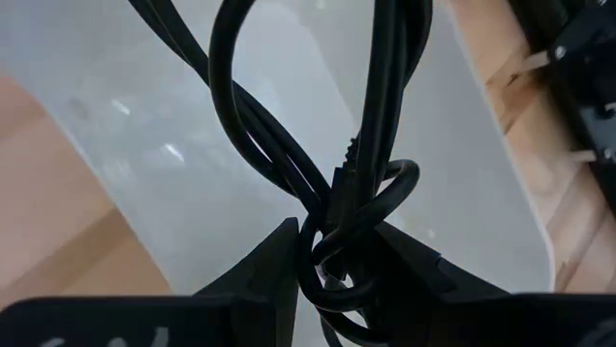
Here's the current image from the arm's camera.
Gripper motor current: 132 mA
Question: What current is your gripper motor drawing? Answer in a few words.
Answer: 132 mA

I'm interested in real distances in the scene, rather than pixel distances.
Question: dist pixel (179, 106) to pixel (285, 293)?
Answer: Approx. 4.6 inches.

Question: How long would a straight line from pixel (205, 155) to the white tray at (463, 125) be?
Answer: Approx. 7.6 inches.

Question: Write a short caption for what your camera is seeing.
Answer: Knotted black cable held over a workspace

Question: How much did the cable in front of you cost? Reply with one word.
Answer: Unknown

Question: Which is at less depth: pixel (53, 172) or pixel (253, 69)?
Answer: Pixel (53, 172).

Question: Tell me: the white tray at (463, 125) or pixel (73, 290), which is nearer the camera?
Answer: Pixel (73, 290).

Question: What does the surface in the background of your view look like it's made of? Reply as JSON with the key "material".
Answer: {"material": "wood"}

